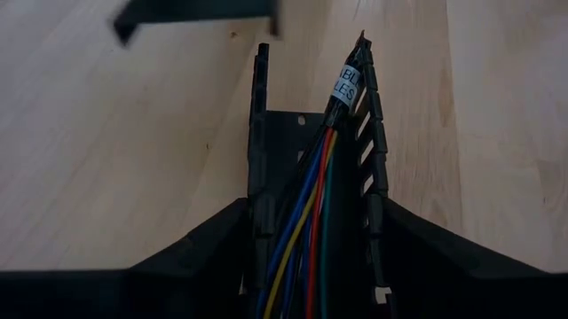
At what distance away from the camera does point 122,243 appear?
122 mm

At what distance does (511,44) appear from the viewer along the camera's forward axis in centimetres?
19.2

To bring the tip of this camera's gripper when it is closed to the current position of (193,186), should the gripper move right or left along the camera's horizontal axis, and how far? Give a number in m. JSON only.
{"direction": "left", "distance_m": 0.053}

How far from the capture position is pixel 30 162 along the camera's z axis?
13.7 centimetres

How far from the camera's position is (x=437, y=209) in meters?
0.135

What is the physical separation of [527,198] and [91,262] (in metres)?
0.202

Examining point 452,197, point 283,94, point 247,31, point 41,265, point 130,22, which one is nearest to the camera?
point 130,22

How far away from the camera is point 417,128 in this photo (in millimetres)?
156

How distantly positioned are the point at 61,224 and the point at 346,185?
0.125 meters

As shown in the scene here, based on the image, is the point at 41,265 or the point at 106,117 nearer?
the point at 41,265

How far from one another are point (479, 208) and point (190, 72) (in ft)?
0.554

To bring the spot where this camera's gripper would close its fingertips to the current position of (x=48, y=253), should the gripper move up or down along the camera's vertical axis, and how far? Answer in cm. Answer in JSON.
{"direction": "down", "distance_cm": 1.9}

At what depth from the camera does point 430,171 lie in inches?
5.69

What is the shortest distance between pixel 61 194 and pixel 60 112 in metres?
0.049

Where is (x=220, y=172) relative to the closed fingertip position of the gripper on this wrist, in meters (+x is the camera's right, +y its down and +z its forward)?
(-0.042, -0.014, 0.029)

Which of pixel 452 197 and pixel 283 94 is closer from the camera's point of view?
pixel 452 197

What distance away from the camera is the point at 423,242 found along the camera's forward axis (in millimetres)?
72

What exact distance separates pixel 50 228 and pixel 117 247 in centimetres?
3.2

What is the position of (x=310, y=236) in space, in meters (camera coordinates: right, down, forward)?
(0.010, 0.030, 0.115)

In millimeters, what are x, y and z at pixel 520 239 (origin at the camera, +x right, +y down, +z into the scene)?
(107, 35, 130)

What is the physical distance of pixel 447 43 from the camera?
0.189 metres

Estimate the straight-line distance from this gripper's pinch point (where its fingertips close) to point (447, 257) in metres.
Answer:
0.053

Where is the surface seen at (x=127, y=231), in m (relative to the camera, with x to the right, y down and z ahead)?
(-0.069, 0.030, 0.124)

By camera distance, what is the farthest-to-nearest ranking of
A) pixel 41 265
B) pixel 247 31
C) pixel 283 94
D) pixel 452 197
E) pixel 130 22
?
1. pixel 247 31
2. pixel 283 94
3. pixel 452 197
4. pixel 41 265
5. pixel 130 22

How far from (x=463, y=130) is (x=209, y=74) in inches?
5.78

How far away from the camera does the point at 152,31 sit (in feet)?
0.596

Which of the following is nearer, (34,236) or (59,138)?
(34,236)
